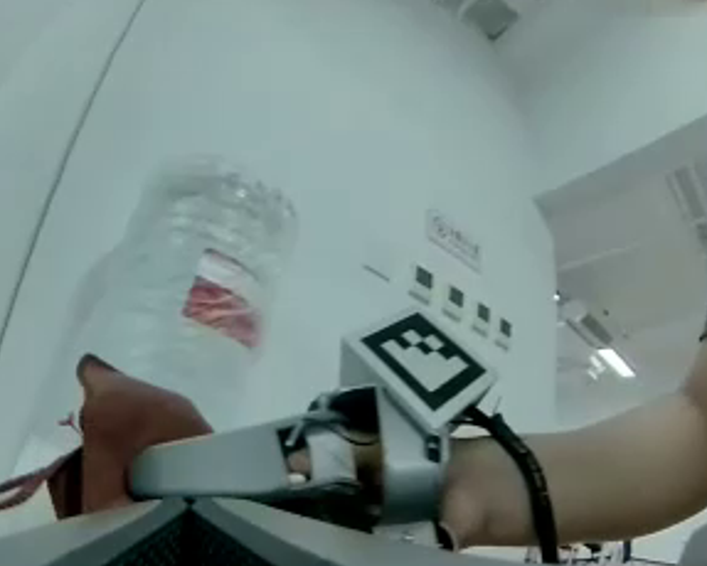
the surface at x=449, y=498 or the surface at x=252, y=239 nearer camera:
The surface at x=449, y=498
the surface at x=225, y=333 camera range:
17 inches
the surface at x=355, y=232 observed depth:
38 inches
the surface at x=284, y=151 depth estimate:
35 inches
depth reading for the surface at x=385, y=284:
38 inches
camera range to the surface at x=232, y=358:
17 inches
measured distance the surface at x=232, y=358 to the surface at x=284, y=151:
24 inches
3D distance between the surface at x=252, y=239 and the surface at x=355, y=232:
20 inches
